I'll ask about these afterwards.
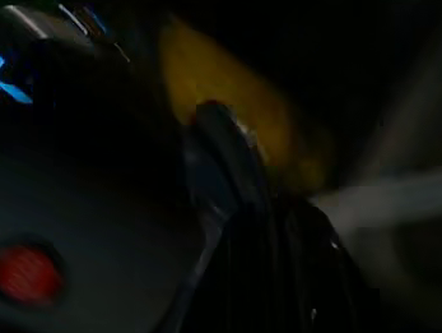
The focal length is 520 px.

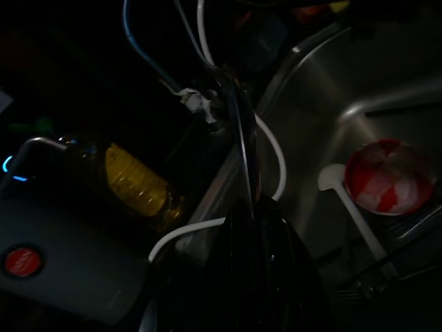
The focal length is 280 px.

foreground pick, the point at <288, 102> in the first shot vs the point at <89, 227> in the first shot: the point at <89, 227> in the first shot
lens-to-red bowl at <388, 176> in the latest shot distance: 45.5 centimeters
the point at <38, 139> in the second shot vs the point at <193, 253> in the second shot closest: the point at <38, 139> in the second shot
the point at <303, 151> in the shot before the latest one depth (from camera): 41.1 centimeters
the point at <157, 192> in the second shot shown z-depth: 47.8 centimeters
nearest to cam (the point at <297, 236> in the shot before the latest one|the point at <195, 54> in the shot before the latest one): the point at <297, 236> in the shot before the latest one
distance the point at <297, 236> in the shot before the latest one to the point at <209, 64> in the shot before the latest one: 31.1 centimeters
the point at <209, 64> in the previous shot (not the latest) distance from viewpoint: 38.8 centimeters
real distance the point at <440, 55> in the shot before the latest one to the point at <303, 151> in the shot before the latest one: 12.9 centimeters
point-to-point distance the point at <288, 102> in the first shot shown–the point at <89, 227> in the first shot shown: 18.8 centimeters
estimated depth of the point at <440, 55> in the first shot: 39.6 centimeters
